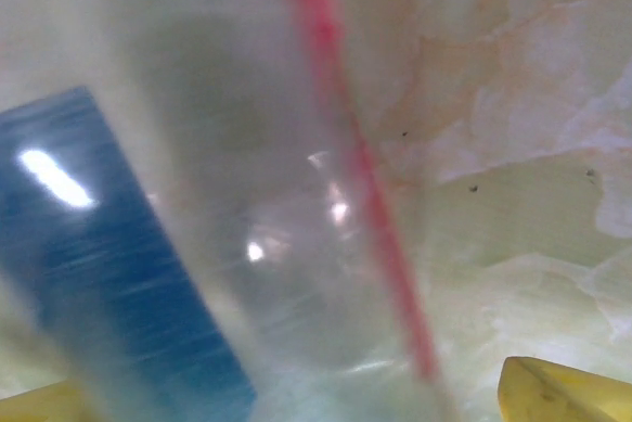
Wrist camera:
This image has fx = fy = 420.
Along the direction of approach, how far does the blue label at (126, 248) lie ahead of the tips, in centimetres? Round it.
Close to 2 centimeters.
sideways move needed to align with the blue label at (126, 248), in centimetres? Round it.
I'd say 5 centimeters left.
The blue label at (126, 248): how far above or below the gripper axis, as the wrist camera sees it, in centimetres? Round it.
2 centimeters up in the tool frame.
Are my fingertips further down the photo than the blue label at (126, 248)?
Yes.
